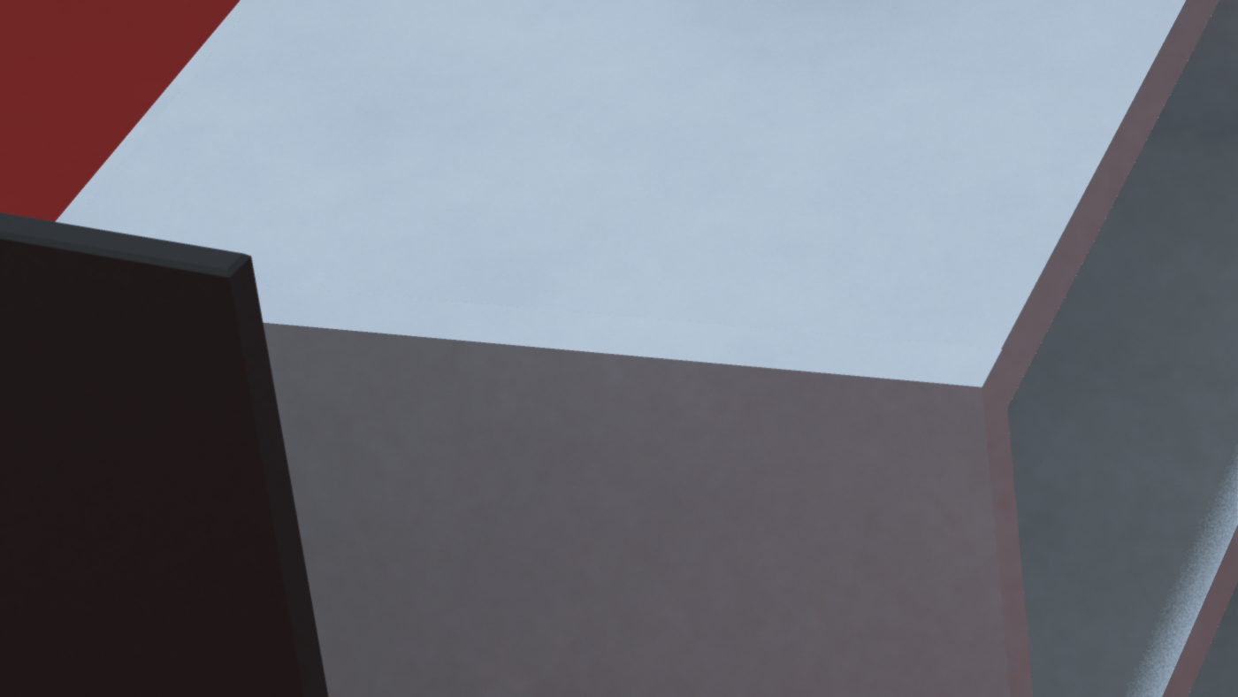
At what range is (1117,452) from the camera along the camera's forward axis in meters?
1.349

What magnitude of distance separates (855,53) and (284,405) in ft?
0.548

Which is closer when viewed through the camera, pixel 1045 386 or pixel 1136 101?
pixel 1136 101

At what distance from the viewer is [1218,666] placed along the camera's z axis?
5.041 ft

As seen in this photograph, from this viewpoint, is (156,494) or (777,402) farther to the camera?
(777,402)

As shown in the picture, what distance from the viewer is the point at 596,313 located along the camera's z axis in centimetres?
112.7

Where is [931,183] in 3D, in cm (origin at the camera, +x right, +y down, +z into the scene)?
(7.0, -3.7, 115.9)

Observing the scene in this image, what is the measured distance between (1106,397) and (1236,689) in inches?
7.25

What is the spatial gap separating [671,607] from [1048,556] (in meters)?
0.195

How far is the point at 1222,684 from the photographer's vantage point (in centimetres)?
152.9

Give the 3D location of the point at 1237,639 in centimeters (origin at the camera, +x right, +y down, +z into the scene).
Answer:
(18.5, 8.7, 154.7)

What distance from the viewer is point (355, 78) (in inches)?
48.55

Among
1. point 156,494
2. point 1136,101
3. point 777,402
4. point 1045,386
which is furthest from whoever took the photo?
point 1045,386

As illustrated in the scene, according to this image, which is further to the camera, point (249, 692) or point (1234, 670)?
point (1234, 670)

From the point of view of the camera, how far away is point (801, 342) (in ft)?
3.628

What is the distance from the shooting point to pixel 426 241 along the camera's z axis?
45.77 inches

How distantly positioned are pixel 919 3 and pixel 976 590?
0.181m

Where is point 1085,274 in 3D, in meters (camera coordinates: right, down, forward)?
(0.129, -0.020, 1.427)

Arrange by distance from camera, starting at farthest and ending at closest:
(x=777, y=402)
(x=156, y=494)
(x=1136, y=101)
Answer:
1. (x=1136, y=101)
2. (x=777, y=402)
3. (x=156, y=494)

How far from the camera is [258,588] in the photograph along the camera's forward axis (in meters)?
0.988

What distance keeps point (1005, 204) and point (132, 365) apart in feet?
0.825

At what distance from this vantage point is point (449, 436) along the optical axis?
1.138 meters

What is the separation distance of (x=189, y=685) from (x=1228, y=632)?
602mm
